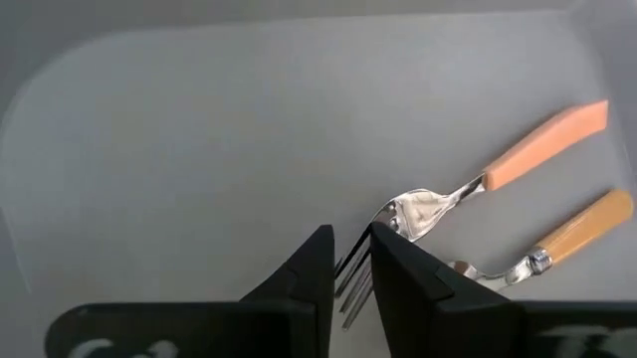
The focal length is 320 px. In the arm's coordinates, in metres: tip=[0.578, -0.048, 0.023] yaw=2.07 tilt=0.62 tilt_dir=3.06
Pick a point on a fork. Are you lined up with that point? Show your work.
Fork: pixel (542, 137)
Where the gripper would land, going straight down: (326, 238)
Gap right in the picture ≈ 0.124 m
Gap up in the picture ≈ 0.053 m
Picture right, in the arm's axes = (cos(yaw), sin(yaw)) = (cos(2.07), sin(2.07)) = (-0.479, 0.878)
Picture up, in the arm's axes = (-sin(yaw), cos(yaw)) = (-0.878, -0.479)
Move = gap right × picture right + gap up × picture up = 0.124 × (-0.479, 0.878) + 0.053 × (-0.878, -0.479) = (-0.106, 0.083) m
Goal = tip + move = (0.578, -0.048) + (-0.106, 0.083) = (0.472, 0.035) m
Length of the move = √((-0.106)² + 0.083²) = 0.135 m
Lined up (within 0.02 m)? 0.135 ≥ 0.02, so no
